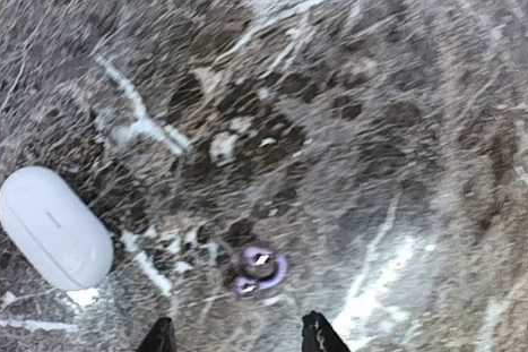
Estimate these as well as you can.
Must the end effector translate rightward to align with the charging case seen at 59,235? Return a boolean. false
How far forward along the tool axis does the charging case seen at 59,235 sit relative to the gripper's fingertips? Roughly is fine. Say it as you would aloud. six centimetres
